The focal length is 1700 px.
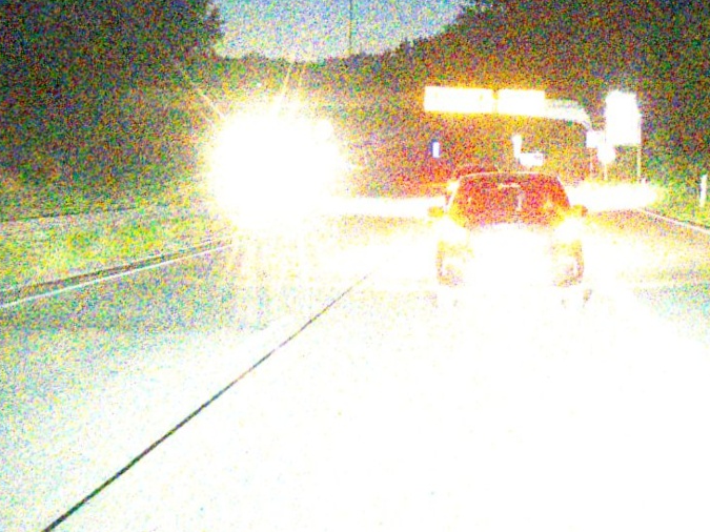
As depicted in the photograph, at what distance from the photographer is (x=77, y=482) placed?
28.8ft

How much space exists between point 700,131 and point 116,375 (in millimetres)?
57708

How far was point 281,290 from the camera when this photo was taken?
891 inches

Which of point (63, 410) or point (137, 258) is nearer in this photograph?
point (63, 410)

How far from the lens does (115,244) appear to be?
98.3 ft

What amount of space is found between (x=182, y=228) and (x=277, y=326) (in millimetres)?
19579

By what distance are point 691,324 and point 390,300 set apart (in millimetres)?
4629

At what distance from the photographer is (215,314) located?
737 inches

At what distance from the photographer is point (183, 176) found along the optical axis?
1525 inches

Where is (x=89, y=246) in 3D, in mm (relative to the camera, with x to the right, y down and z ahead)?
(-4315, -330, 28578)

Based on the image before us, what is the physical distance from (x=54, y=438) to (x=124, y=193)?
2494 centimetres

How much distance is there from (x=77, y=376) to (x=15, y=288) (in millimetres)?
10645

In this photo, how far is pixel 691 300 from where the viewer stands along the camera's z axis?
64.2 ft

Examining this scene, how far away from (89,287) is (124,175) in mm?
13992

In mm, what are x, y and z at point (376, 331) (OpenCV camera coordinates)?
(211, 604, 16621)

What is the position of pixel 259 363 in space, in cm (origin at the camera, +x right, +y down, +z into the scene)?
(-76, 74, 1401)

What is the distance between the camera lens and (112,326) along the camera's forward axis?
17714 millimetres

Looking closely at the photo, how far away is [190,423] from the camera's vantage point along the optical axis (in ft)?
34.9

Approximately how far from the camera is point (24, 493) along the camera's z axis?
8.36 m
